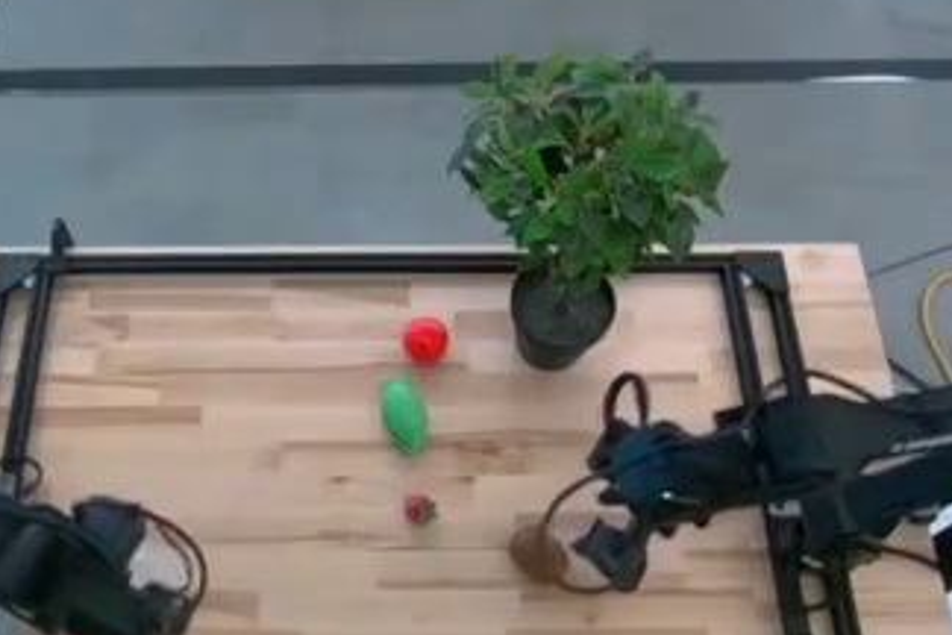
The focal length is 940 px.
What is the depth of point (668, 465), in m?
0.728
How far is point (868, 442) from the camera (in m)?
0.705
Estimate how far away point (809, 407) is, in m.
0.725
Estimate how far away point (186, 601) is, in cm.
82.6
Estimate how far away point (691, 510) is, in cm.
80.7
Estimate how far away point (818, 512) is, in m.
0.905
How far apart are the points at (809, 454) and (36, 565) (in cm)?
58.0
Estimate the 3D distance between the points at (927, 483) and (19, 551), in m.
0.767
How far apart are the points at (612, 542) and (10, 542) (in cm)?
49.3
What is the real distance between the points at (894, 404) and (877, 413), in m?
0.014
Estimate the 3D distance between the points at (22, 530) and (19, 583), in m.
0.037
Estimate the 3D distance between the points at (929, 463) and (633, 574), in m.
0.288
